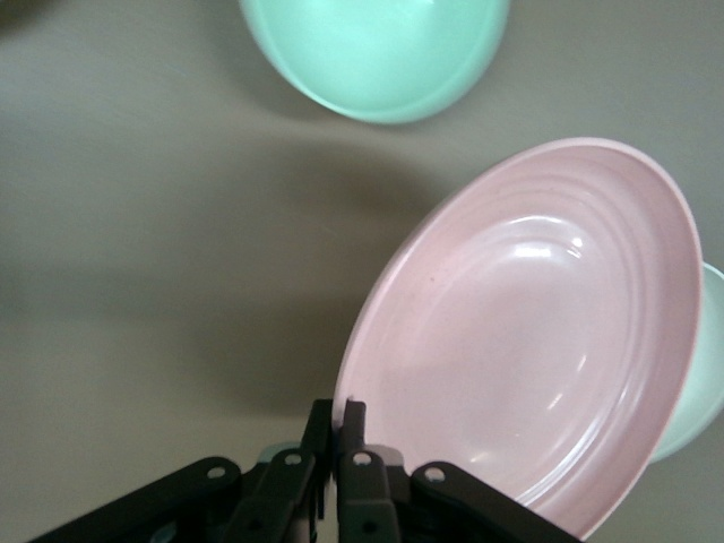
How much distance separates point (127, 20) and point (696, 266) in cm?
32.4

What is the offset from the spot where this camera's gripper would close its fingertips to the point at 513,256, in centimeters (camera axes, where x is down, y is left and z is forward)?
(-7.0, -7.0, 1.2)

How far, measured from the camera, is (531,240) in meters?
0.18

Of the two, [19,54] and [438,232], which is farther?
[19,54]

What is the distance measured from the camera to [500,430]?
0.20 m

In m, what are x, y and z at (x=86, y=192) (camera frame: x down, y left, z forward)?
(-0.052, 0.174, 0.272)

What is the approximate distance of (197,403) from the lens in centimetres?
32.5

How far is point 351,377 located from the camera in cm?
14.9

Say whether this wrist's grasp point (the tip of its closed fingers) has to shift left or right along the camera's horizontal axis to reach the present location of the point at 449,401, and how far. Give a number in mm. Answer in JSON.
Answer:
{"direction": "right", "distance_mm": 46}

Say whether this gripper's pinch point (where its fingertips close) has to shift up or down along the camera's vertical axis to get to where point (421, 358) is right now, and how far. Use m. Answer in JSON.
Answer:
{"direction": "up", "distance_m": 0.030}

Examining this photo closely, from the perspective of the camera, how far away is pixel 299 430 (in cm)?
34.8

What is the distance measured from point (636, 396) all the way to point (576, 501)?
2.40 inches

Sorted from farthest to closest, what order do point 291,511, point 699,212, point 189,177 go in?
point 699,212 > point 189,177 > point 291,511

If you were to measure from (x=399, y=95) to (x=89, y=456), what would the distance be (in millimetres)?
337

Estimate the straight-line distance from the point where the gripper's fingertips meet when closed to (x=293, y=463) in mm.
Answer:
50

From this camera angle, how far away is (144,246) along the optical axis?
28.7 cm

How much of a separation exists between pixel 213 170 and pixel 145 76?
0.07 meters

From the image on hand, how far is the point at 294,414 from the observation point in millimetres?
343

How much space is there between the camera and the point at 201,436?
1.096 feet

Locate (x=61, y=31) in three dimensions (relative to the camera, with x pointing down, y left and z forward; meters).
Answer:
(-0.139, 0.172, 0.246)

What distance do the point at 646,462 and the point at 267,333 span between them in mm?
241

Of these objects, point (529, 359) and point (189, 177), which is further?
point (189, 177)

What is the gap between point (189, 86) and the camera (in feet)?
0.87

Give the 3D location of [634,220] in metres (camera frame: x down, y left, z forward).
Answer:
(-0.024, -0.113, 0.183)

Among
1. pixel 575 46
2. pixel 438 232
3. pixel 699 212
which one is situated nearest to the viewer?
pixel 438 232

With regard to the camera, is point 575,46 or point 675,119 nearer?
point 575,46

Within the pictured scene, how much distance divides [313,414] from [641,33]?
343 mm
